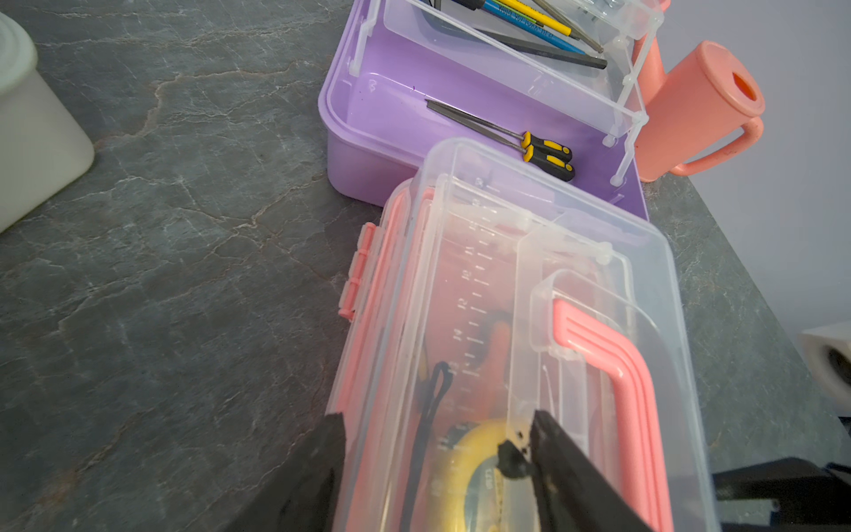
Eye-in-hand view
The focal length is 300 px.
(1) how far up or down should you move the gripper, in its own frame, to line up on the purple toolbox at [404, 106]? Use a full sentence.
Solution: In the eye-in-hand camera, the up/down gap between the gripper's aim and the purple toolbox at [404, 106] is 8.4 centimeters up.
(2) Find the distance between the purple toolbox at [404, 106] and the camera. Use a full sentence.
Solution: The purple toolbox at [404, 106] has a depth from the camera of 29.7 centimeters.
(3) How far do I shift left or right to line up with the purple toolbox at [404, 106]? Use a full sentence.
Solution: The off-center distance of the purple toolbox at [404, 106] from the gripper centerline is 2.3 centimeters to the left.
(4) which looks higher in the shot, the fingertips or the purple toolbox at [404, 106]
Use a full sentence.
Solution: The purple toolbox at [404, 106] is higher in the shot.
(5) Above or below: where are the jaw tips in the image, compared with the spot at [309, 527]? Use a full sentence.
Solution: In the image, the jaw tips are above the spot at [309, 527].
